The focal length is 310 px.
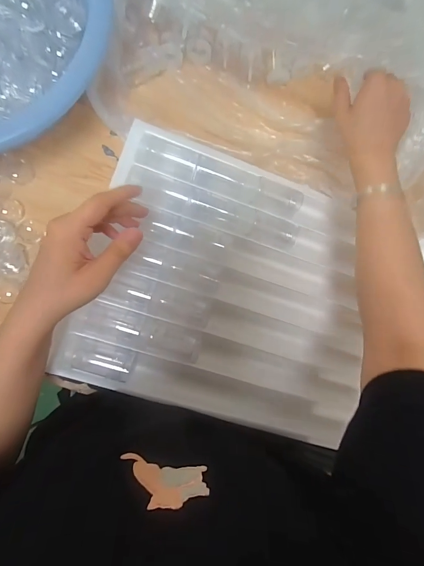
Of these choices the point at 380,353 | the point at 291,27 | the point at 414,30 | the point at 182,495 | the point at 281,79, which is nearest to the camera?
the point at 182,495

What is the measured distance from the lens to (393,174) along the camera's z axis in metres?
0.345

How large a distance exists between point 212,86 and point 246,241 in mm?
232

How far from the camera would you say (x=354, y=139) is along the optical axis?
0.357m

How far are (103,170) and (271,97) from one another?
0.882ft

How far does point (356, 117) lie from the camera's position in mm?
352

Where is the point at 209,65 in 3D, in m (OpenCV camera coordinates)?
(-0.003, -0.311, 0.436)

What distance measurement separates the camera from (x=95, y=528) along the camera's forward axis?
0.481 m

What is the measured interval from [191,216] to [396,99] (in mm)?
266

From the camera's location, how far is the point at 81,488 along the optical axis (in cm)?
48.5

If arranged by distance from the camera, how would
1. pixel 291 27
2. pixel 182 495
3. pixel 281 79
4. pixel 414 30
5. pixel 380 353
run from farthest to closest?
pixel 281 79 → pixel 291 27 → pixel 414 30 → pixel 380 353 → pixel 182 495

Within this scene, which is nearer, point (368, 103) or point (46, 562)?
point (368, 103)

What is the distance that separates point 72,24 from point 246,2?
18.4 cm

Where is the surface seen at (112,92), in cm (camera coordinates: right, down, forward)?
(-12.7, -24.5, 39.9)

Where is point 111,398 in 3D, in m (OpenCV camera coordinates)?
(-0.168, 0.193, 0.538)

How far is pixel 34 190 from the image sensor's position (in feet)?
1.310

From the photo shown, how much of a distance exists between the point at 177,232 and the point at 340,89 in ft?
0.893

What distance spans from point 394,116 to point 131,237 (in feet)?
1.047

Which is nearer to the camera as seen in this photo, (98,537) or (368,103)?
(368,103)

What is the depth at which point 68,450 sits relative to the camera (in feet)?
1.591

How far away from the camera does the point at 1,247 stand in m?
0.377

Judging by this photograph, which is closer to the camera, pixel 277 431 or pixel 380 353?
pixel 380 353

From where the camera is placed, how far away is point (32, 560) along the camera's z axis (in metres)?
0.423
